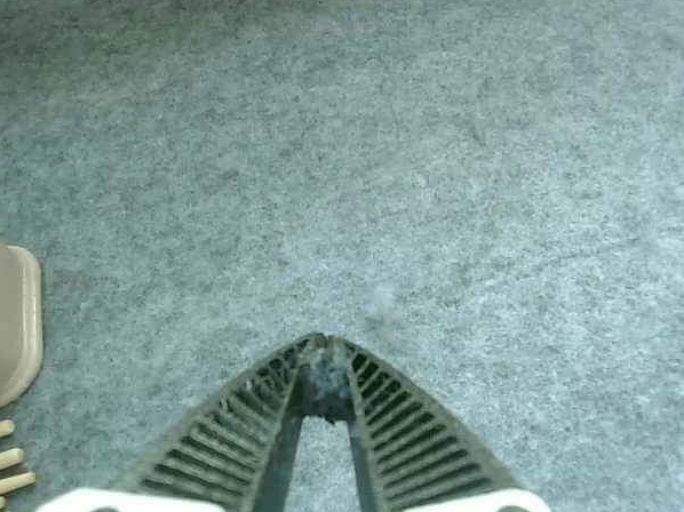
Compute the depth of the grey carpeted counter located at (438, 146) in camera coordinates. -> 246 mm
Please report the distance between the lens and point (380, 216). -> 229 mm
Distance of the grey carpeted counter located at (438, 146) relative to point (134, 210)? -> 145 mm
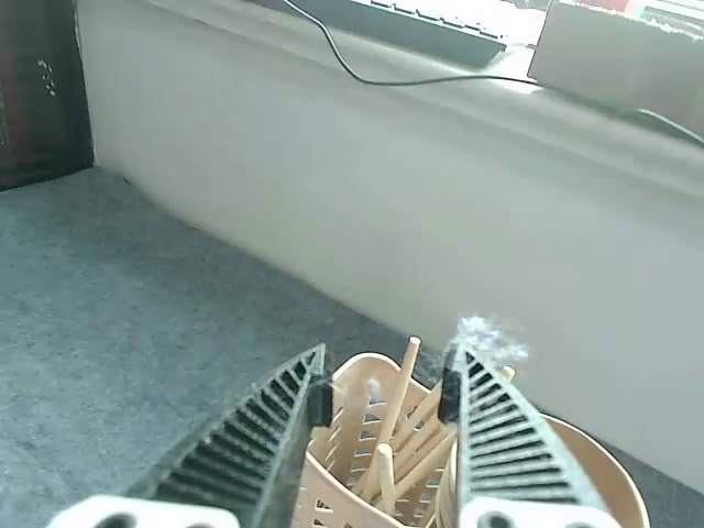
Compute the depth of the pale wall located at (441, 187) in camera coordinates. -> 429 mm
Please report the distance between the lens and point (576, 201). -> 374 mm
Distance of the pale wall located at (441, 187) relative to point (330, 479)? -> 283 mm
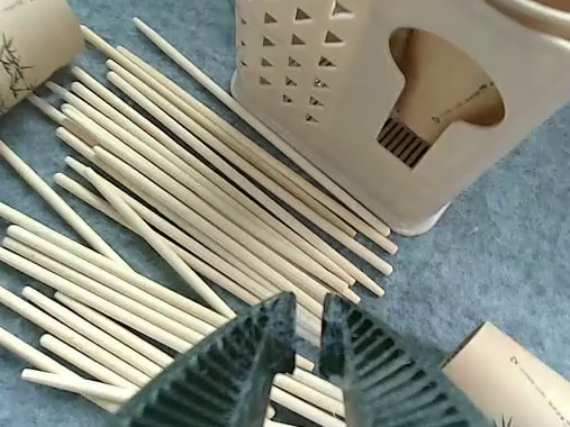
Compute the depth of point (201, 332) in camera coordinates. -> 235 mm
Please report the distance between the lens and point (472, 121). -> 182 mm
Distance of the chopsticks located at (181, 221) relative to the basket located at (325, 64)? -> 107 mm
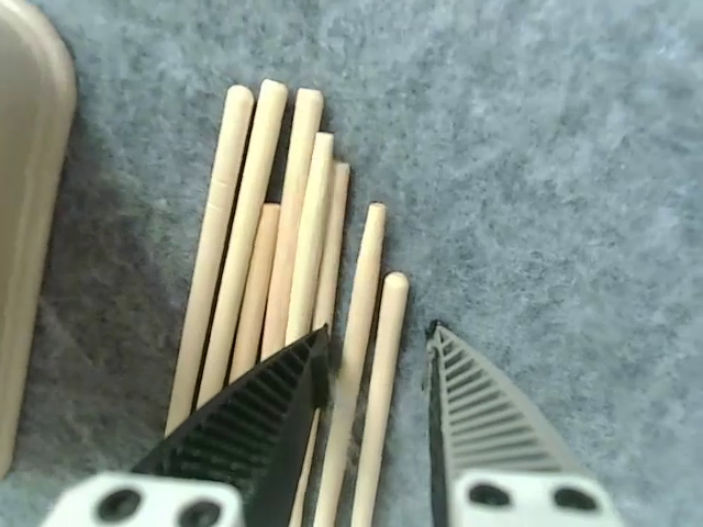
Compute the depth of point (316, 259) in camera coordinates. -> 114 mm
Please report the distance between the lens and point (107, 345). -> 135 mm
Distance of the loose chopsticks located at (288, 253) relative to point (614, 83)? -> 76 mm
